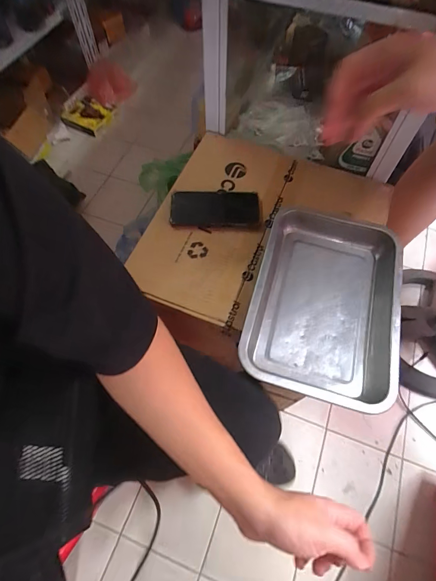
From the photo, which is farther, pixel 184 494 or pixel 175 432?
pixel 184 494

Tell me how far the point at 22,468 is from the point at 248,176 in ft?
1.893

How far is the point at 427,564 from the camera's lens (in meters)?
0.762

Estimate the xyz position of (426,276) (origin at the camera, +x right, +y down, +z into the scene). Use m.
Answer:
(0.685, -0.047, 1.061)

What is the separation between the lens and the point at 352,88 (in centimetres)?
33.3

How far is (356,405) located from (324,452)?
54.1 cm

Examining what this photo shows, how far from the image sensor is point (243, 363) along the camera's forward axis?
16.66 inches

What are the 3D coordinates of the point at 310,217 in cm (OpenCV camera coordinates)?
(15.9, -12.7, 55.7)

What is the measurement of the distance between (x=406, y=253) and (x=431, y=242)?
0.183m

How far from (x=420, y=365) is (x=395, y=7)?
85.3 cm

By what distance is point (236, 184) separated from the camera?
63.3cm

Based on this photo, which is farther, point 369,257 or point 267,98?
point 267,98

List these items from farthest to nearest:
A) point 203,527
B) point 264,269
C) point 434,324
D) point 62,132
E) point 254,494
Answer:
point 62,132 > point 434,324 > point 203,527 > point 264,269 > point 254,494

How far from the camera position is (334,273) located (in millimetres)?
551

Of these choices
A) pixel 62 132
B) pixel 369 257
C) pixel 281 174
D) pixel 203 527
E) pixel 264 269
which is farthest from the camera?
pixel 62 132

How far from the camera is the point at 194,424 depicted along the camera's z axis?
302 millimetres

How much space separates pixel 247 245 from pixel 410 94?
0.316 metres

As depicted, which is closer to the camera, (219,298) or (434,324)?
(219,298)

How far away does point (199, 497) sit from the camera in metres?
0.792

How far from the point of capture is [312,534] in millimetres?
272

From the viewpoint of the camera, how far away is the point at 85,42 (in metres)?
1.525

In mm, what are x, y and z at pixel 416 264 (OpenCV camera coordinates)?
(698, -93, 1137)

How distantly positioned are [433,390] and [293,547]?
2.737ft
